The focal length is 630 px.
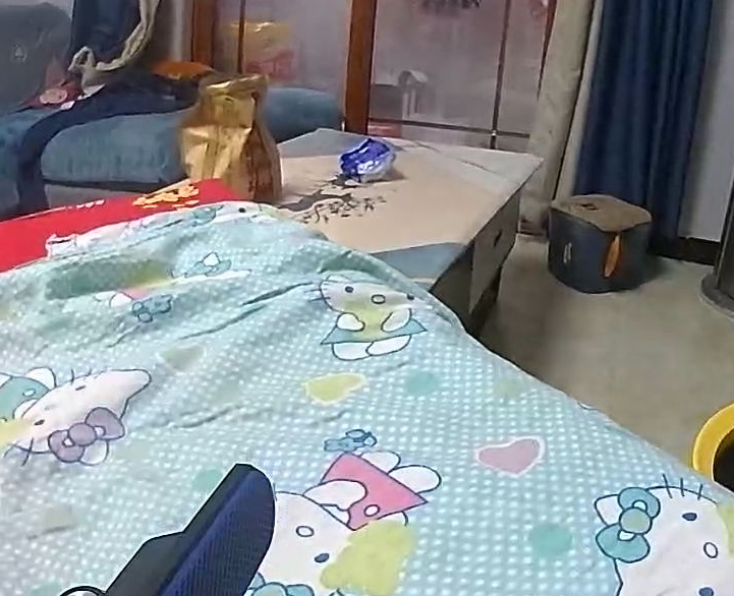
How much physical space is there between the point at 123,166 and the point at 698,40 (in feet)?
6.100

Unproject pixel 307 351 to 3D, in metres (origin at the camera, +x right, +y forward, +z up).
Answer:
(-0.039, 0.404, -0.034)

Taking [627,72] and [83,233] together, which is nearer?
[83,233]

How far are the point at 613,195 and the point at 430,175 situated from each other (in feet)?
2.940

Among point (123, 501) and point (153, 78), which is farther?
point (153, 78)

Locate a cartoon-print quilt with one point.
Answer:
[226, 409]

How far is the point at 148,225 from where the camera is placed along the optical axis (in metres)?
0.603

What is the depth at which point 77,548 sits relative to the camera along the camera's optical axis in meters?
0.253

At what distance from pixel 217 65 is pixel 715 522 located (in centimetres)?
294.5

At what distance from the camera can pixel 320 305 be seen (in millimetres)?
436

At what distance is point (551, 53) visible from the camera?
1.937 meters

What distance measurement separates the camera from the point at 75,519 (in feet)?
0.884

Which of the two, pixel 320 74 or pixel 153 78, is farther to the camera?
pixel 320 74

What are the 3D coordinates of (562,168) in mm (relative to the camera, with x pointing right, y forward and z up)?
(665, 2062, 455)

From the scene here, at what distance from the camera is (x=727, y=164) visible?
191.6cm

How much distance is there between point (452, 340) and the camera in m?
0.411

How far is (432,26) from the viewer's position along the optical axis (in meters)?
2.407

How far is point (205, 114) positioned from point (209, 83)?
5.5 centimetres
